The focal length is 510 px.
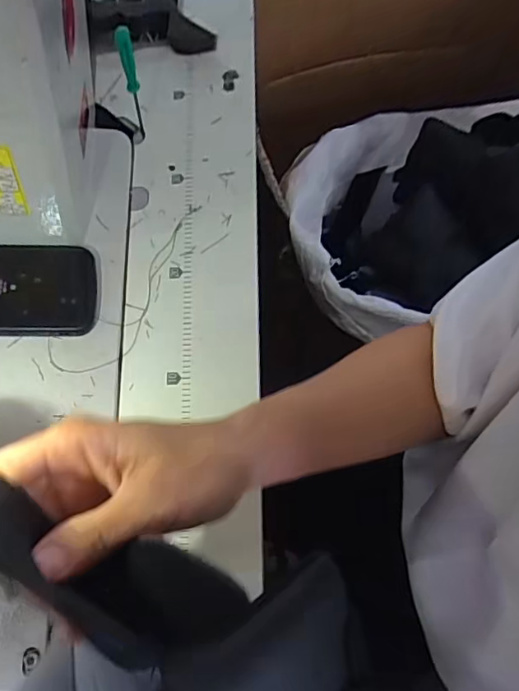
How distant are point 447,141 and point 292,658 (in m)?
0.803

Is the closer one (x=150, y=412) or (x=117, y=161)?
(x=150, y=412)

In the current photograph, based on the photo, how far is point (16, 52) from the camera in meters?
0.321

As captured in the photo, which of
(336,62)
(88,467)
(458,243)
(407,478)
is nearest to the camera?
(88,467)

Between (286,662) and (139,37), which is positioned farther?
(139,37)

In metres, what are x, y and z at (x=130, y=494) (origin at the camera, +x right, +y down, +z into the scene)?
(-0.054, 0.061, 0.199)

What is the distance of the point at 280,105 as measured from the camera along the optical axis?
3.643ft

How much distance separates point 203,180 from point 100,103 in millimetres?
141

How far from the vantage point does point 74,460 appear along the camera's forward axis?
0.204 meters

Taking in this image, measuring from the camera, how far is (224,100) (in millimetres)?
562

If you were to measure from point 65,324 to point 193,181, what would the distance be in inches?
7.33

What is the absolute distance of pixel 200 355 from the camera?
0.427 metres

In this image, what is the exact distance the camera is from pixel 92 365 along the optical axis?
0.409m

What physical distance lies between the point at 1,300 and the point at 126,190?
6.29 inches

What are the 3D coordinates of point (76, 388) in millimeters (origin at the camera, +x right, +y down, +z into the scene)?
(-149, 34, 396)

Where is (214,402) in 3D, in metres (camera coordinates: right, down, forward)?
(-0.039, 0.048, 0.415)

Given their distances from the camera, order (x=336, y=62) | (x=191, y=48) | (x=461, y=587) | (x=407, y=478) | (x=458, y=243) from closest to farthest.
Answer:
(x=461, y=587)
(x=407, y=478)
(x=191, y=48)
(x=458, y=243)
(x=336, y=62)

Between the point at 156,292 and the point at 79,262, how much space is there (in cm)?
7.1

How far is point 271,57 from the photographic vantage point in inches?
41.74

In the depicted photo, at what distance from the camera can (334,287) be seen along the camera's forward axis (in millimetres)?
625

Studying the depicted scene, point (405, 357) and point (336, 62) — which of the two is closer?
point (405, 357)

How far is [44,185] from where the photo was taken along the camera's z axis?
1.304 ft

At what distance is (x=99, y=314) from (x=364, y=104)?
2.981 feet
